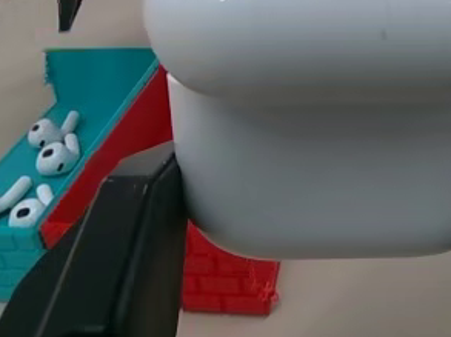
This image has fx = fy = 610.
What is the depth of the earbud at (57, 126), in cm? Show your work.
True size ~ 2.7 cm
Endpoints: (28, 138), (78, 119)
Apparent size = sqrt((78 - 28)**2 + (138 - 119)**2) = 53 px
Distance from the camera = focal length * true size / apparent size = 610 * 2.7 / 53 = 31.1 cm
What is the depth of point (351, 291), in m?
0.201
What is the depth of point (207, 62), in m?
0.071
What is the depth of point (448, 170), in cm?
8.4
